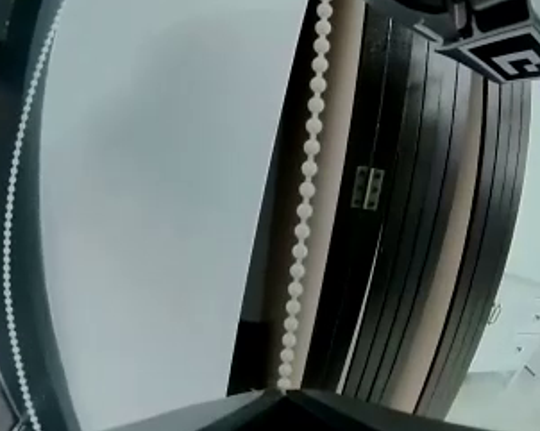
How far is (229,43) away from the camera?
0.782 ft

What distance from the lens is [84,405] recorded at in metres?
0.315

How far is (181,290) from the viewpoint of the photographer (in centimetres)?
28.5

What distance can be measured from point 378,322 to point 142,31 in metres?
0.581

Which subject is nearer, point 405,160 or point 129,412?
point 129,412

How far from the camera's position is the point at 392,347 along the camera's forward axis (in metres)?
0.504

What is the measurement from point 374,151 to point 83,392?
540mm

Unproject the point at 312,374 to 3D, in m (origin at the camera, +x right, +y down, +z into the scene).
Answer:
(0.068, 0.255, 0.382)

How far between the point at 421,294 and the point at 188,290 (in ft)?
1.470

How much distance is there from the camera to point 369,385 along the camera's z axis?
524 mm

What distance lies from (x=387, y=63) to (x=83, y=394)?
623 mm

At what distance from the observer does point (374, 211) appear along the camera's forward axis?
32.9cm

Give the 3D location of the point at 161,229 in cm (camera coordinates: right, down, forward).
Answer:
(-11.2, 1.3, 27.0)

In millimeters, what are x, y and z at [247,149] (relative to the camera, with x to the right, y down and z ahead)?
(-21, -64, 259)

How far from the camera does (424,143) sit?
16.68 inches

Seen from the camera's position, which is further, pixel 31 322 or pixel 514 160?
pixel 514 160

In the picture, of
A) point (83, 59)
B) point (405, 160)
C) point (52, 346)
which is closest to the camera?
point (83, 59)

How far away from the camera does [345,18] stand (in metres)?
0.290

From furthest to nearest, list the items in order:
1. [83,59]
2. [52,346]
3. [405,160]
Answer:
1. [405,160]
2. [52,346]
3. [83,59]

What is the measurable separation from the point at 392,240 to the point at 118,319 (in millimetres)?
445

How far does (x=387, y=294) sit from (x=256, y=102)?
414 millimetres

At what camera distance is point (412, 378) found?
530 millimetres
